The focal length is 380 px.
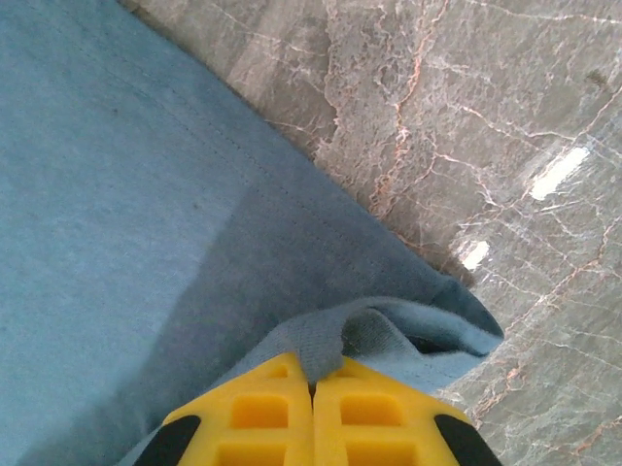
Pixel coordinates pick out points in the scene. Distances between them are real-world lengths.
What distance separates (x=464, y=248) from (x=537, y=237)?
2.4 centimetres

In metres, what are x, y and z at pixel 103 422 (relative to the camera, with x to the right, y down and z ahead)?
(-0.103, 0.094, 0.183)

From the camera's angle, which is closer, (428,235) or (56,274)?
(428,235)

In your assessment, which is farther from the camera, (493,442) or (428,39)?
(493,442)

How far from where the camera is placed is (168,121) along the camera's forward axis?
0.398 feet

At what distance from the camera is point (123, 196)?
135mm

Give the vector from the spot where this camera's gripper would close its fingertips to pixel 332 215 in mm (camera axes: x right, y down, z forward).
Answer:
(6, -40, 34)

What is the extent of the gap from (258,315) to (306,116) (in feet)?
0.25

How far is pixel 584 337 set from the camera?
0.14 meters

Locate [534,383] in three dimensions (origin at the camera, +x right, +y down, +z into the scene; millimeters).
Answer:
(86, 61, 149)

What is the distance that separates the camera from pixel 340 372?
0.264 feet

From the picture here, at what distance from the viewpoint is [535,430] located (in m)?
0.16

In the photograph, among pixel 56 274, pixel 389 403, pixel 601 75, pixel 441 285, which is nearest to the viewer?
pixel 389 403

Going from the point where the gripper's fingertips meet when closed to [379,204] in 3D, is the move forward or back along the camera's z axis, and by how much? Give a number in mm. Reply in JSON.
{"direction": "forward", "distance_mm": 32}

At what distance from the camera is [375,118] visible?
0.376ft

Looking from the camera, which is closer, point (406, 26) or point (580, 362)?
point (406, 26)

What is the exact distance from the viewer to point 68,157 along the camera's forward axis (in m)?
0.13

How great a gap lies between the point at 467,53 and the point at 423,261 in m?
0.06

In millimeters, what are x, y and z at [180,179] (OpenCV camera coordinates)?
(-46, -17, 130)

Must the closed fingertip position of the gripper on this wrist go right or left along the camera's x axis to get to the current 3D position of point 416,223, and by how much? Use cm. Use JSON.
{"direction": "right", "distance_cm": 3.3}

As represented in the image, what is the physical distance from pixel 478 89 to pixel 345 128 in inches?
1.56

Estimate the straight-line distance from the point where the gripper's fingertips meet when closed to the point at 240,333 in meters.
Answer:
0.07

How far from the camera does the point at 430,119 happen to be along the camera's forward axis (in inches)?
4.45

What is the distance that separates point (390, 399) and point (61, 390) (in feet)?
0.58

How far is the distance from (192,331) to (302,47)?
114 millimetres

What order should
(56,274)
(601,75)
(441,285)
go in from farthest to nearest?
(56,274) → (441,285) → (601,75)

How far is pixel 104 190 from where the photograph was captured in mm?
135
